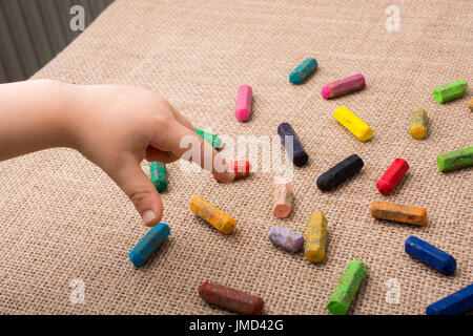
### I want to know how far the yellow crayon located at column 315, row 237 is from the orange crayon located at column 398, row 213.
5.2 cm

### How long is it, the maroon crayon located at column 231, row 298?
3.6 cm

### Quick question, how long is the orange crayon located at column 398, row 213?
3.3 cm

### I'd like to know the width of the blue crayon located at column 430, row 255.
1.0 cm

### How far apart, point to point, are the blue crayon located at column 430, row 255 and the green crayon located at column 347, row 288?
5.0 cm

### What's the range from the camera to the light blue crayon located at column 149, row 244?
45.1 cm

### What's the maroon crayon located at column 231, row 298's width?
1.1 cm

